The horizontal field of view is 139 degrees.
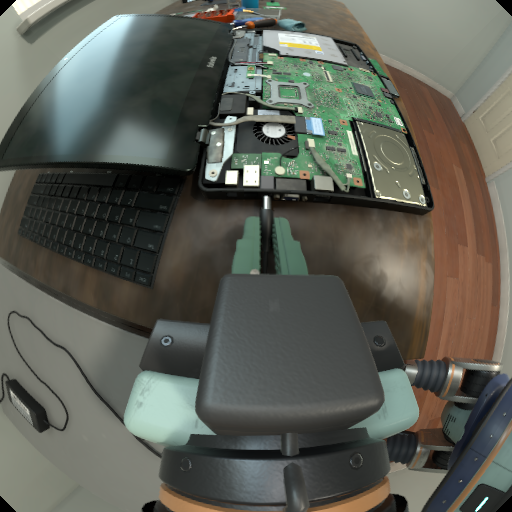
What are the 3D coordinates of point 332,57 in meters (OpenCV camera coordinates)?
(0.119, -0.310, 0.210)

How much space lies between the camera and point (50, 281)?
17.1cm

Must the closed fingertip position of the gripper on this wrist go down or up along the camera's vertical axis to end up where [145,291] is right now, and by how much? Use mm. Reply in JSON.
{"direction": "down", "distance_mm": 55}

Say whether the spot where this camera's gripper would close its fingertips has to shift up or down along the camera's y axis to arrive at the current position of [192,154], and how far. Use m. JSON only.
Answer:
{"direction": "up", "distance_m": 0.062}

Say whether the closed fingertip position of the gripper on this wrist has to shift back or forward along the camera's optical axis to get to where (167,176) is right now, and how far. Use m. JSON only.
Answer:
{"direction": "forward", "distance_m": 0.023}

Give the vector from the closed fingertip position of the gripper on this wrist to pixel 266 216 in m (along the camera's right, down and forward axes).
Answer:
(0.000, -0.008, -0.003)

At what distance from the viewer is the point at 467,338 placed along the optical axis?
2.732ft

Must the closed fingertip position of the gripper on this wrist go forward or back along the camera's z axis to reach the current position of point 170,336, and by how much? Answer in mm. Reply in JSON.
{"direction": "back", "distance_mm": 108}

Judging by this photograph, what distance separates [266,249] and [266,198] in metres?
0.04

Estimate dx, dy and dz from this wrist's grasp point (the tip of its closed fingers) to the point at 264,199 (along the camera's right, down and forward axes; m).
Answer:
(-0.001, -0.023, 0.002)

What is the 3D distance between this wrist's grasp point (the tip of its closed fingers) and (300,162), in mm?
68

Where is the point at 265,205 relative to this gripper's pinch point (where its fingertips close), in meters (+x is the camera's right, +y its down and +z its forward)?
(-0.001, -0.018, 0.001)

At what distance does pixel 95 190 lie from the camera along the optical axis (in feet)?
0.60

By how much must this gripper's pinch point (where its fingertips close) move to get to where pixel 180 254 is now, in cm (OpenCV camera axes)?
(-7.4, 2.2, 0.9)

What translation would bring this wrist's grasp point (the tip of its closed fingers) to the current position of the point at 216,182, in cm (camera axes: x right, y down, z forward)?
(-4.2, -3.9, 0.2)

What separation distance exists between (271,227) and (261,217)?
0.037 feet

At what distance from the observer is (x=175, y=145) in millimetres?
153

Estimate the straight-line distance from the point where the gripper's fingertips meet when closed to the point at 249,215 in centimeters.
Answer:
2.3

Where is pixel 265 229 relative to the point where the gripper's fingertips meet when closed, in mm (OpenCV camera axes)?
(-1, 3, -5)
